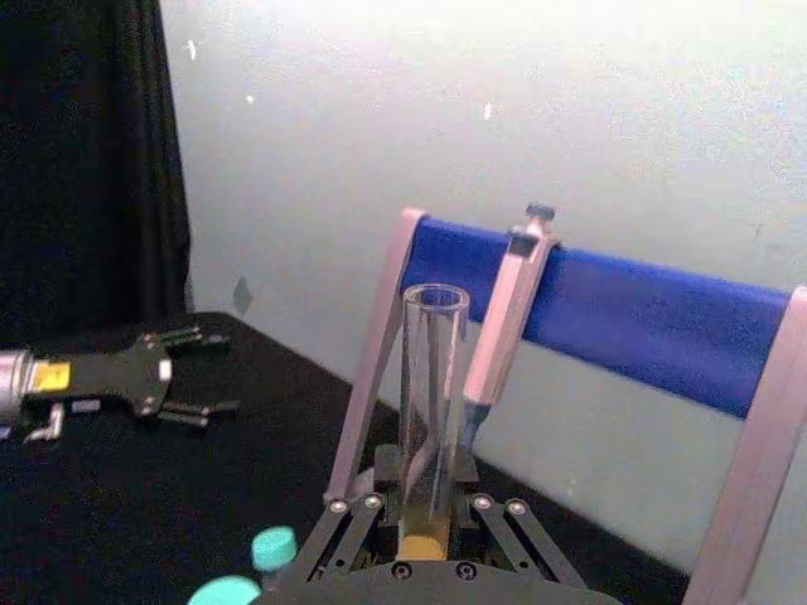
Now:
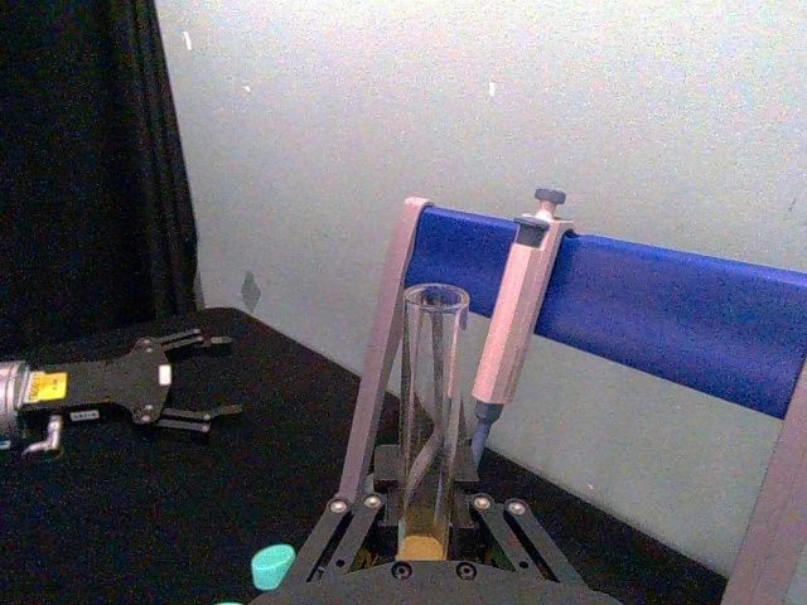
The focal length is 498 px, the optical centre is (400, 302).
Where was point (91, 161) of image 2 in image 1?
[89, 162]
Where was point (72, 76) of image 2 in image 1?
[75, 77]
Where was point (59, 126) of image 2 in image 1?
[60, 126]
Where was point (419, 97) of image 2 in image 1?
[418, 115]
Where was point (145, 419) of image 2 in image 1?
[146, 410]
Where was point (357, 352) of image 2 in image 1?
[347, 358]
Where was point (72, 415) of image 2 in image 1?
[74, 404]
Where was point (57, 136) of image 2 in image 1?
[57, 136]
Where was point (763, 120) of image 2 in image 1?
[735, 151]
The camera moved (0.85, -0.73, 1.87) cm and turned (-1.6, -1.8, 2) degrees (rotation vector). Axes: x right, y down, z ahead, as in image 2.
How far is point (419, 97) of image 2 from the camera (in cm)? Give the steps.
In image 1: (418, 115)
Lens distortion: small
Corrected for the turn = (418, 115) rotated by (1.6, 1.8, -2) degrees = (427, 98)
Parallax in x = 427 - 419 = 8 px, too small to triangulate
Estimated depth: about 50.7 cm
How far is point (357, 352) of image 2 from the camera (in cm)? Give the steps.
In image 1: (347, 358)
Lens distortion: small
Corrected for the turn = (347, 358) rotated by (1.6, 1.8, -2) degrees = (365, 345)
Parallax in x = 365 - 357 = 8 px, too small to triangulate
Estimated depth: about 68.2 cm
